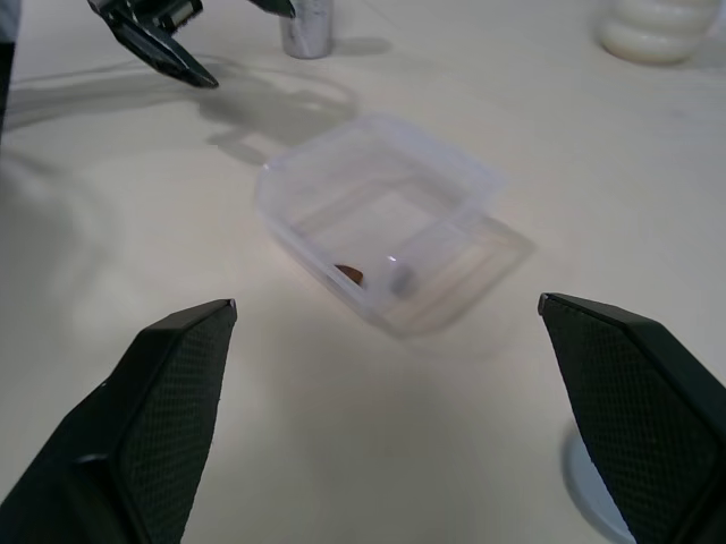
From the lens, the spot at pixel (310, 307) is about 24.3 centimeters away.
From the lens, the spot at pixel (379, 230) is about 28.1 centimeters away.
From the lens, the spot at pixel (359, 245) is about 27.2 centimeters away.
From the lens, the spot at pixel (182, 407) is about 7.1 centimeters away.
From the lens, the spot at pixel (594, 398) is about 8.0 centimeters away.
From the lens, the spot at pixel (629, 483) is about 7.0 centimeters away.
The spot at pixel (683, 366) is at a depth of 6.5 centimeters.
